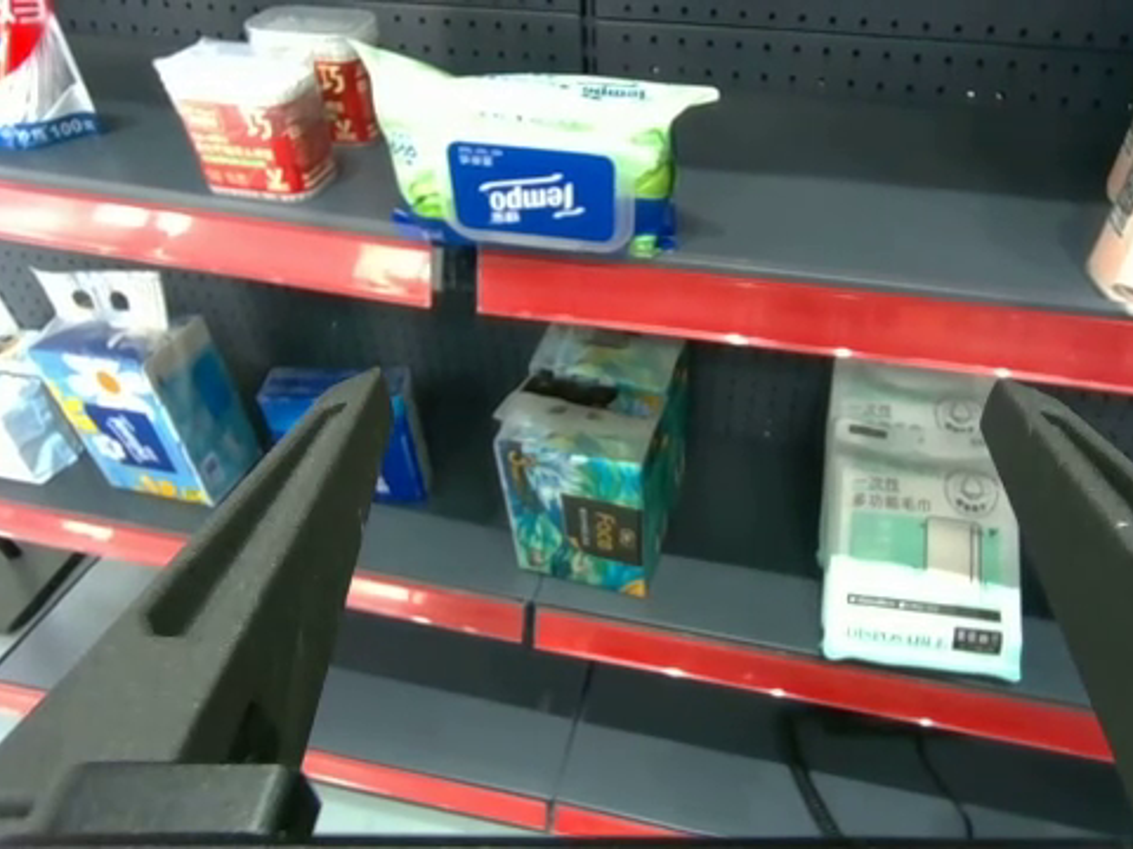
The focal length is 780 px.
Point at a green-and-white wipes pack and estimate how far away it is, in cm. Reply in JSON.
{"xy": [532, 152], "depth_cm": 42.3}
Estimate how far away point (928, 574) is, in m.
0.706
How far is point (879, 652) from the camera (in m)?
0.688
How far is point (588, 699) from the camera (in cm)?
103.8
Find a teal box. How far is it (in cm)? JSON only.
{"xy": [140, 380], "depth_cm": 70.6}
